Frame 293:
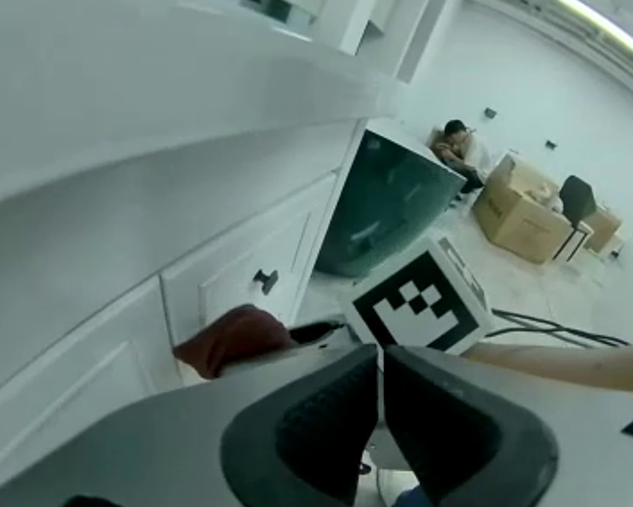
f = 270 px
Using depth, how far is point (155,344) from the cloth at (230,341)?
Roughly 55 mm
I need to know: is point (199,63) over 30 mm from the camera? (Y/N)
Y
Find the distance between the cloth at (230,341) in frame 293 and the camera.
Roughly 209 mm
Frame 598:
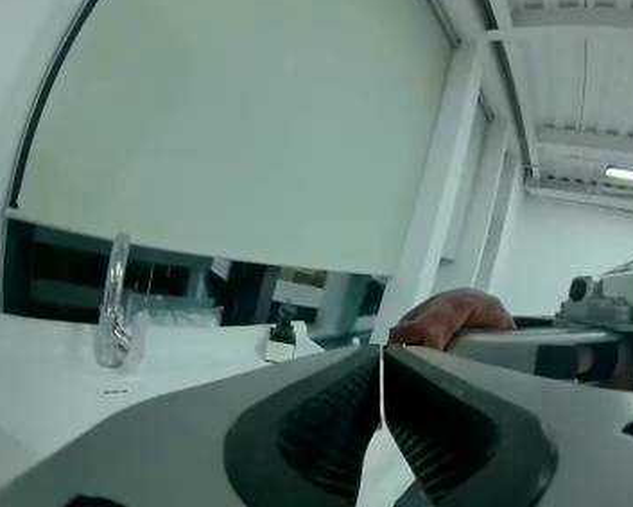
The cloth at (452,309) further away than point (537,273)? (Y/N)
N
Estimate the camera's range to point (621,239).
Roughly 2386 mm
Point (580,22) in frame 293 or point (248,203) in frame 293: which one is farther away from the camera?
Point (580,22) in frame 293
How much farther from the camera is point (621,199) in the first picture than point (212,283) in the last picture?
1449 mm
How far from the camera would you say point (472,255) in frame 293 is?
Roughly 1689 mm
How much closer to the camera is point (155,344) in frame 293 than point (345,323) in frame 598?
1679 mm
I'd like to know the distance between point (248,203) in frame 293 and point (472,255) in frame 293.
Roughly 1859 mm
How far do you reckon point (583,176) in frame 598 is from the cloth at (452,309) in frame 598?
Roughly 4670 mm
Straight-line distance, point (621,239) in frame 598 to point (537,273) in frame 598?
Roughly 1416 mm
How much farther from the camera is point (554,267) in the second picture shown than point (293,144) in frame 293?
2846 mm
